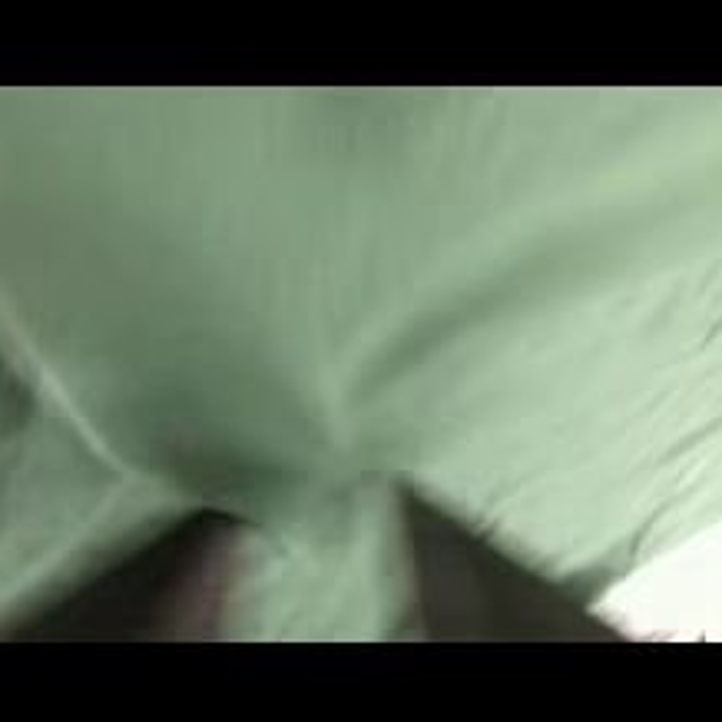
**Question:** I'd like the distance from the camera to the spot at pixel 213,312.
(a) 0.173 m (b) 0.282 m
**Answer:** (a)

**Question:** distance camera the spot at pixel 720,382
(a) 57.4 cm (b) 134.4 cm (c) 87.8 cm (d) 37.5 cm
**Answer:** (d)

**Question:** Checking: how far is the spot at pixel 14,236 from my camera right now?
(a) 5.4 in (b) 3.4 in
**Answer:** (a)

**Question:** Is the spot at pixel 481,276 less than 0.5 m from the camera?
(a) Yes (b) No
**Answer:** (a)

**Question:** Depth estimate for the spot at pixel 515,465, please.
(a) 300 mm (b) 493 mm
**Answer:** (a)

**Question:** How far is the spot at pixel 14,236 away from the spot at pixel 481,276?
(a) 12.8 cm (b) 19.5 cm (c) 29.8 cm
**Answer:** (a)

